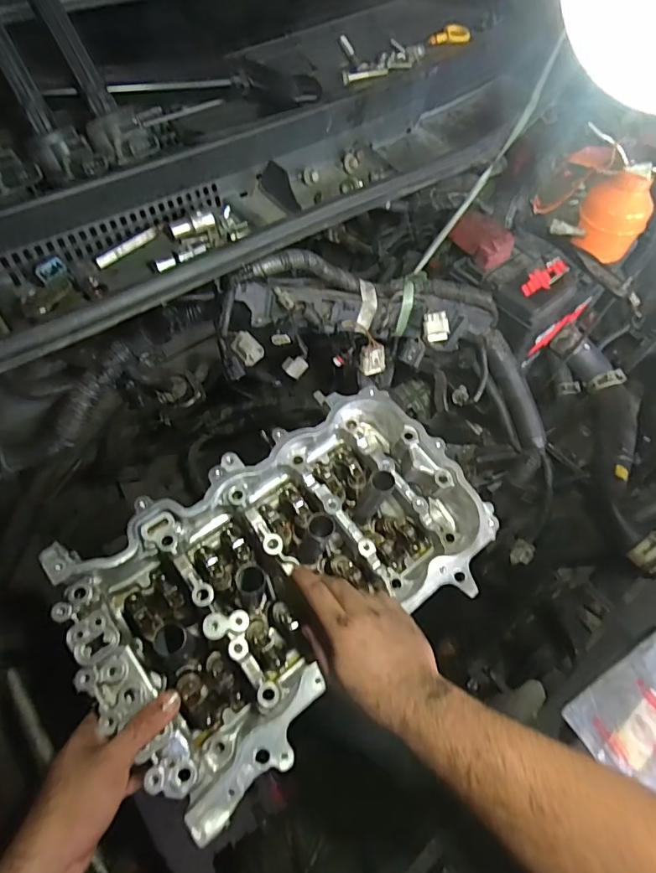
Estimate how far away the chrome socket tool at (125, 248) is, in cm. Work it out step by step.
Edges: (96, 265), (157, 230)
Real size across the line of sight ≈ 6.0 cm
Apparent size = √((157 − 96)² + (265 − 230)²) = 70 px
Focal length ≈ 480 px
Depth = focal length × real size ÷ apparent size = 480 × 6.0 ÷ 70 = 41.1 cm
